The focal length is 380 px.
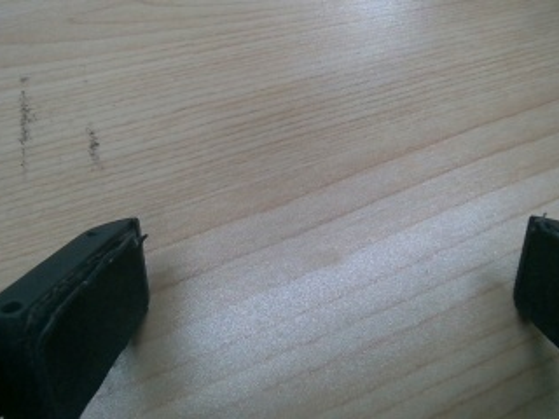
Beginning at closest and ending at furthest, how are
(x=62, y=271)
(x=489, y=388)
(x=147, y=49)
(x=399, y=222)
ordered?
(x=62, y=271)
(x=489, y=388)
(x=399, y=222)
(x=147, y=49)

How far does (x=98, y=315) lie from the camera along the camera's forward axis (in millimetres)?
69

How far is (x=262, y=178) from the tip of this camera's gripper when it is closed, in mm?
27

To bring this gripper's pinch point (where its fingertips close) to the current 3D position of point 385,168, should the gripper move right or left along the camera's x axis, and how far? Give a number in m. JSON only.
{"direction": "right", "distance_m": 0.022}

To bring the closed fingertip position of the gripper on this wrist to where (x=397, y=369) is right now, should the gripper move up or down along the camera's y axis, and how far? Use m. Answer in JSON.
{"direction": "down", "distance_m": 0.035}

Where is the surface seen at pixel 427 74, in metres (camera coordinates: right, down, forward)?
(0.056, -0.052, 0.143)

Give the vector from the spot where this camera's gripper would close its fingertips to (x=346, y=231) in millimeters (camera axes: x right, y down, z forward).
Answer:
(8, -1, 3)

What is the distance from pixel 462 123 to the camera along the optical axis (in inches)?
5.23

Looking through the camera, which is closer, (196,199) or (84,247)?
(84,247)

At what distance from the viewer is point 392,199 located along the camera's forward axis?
121 millimetres

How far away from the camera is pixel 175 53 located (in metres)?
0.143

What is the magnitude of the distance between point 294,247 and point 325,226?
12 millimetres

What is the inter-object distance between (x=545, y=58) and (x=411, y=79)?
5.7cm

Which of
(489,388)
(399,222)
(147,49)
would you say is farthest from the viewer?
(147,49)

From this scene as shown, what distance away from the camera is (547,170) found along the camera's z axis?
0.125 meters

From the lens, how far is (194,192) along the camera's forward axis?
120 millimetres

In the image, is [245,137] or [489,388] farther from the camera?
[245,137]

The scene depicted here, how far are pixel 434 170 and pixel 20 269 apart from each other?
131 millimetres

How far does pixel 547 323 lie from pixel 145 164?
0.118 meters

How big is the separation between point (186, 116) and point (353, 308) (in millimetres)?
84

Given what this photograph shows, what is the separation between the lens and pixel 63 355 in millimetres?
60

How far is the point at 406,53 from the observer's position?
0.482 feet

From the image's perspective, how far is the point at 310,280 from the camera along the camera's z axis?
110mm

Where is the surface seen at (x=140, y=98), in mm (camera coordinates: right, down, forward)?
(-49, -39, 134)

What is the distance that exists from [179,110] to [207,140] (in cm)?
1.6

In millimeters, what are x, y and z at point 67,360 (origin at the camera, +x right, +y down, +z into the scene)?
(-34, 24, 61)
